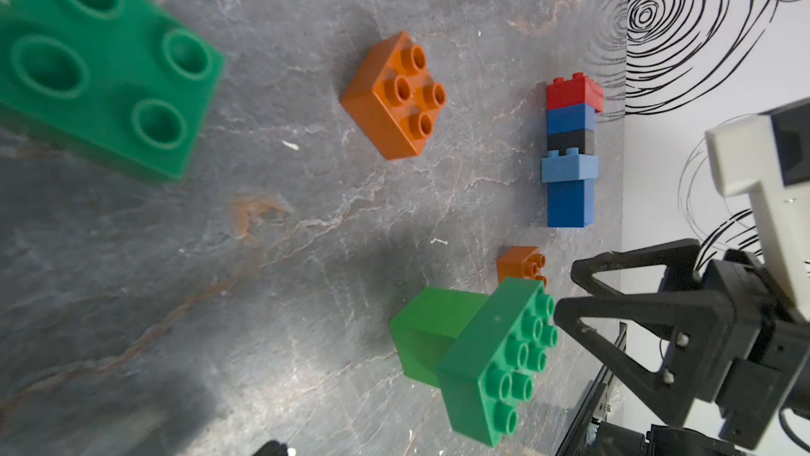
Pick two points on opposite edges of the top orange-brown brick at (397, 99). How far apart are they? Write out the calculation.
Real size ≈ 3.6 cm
Edges: (361, 128), (429, 74)
Size in pixels = √((429 - 361)² + (128 - 74)²) = 87 px
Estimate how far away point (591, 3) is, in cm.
39.5
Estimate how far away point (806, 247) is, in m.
0.17
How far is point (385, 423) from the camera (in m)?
0.16
